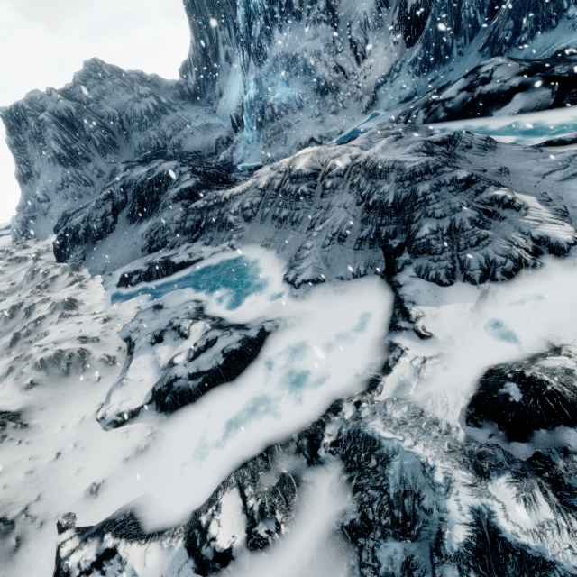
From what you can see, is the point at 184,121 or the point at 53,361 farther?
the point at 184,121

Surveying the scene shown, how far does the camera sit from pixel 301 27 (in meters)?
22.3

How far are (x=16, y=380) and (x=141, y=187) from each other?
1200 cm

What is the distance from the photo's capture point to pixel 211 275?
32.9ft

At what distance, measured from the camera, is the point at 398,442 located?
3.28 meters

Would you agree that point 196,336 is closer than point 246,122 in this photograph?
Yes

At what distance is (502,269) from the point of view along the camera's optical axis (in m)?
4.89

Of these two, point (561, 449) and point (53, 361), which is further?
point (53, 361)

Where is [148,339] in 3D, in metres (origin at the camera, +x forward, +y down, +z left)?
(7.45, 1.32, 3.62)

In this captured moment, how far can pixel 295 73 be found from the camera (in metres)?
17.9

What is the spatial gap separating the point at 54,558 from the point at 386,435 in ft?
16.6

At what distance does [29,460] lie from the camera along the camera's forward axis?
5391mm

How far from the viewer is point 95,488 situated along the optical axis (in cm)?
480

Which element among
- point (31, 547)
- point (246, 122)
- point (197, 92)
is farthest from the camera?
point (197, 92)

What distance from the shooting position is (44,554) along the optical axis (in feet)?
13.8

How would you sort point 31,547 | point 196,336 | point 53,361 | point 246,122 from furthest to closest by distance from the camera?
1. point 246,122
2. point 53,361
3. point 196,336
4. point 31,547

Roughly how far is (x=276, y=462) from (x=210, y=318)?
410 cm

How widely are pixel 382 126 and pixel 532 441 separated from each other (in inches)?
459

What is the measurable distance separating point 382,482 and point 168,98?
130 feet

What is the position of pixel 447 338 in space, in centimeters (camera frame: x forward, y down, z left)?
(452, 78, -249)

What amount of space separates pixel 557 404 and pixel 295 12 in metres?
29.8

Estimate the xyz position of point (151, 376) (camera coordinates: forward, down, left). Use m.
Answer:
(6.50, 1.98, 3.10)

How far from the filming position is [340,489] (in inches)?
140
